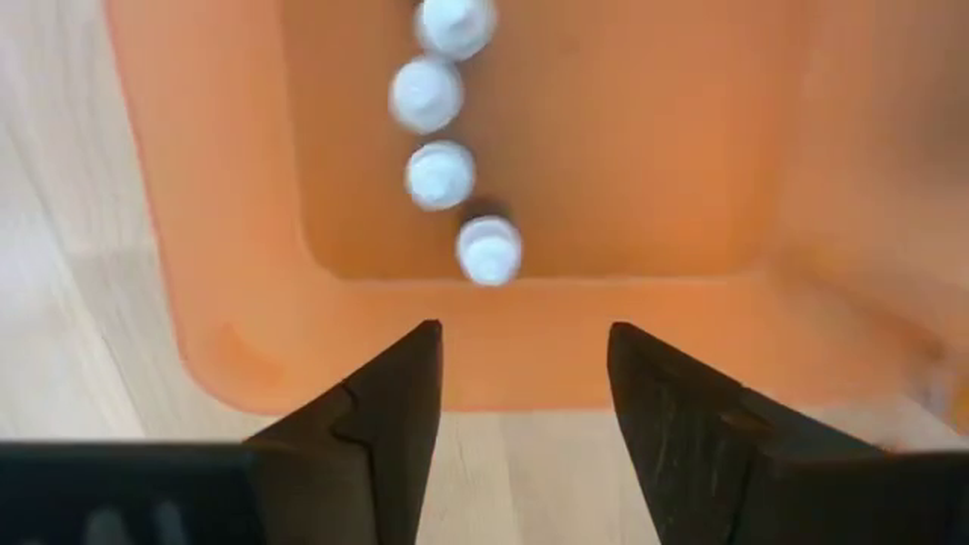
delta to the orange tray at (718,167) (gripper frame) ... 2.9 inches right, 1.2 inches up and 3.1 inches forward
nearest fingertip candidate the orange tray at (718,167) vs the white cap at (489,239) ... the white cap
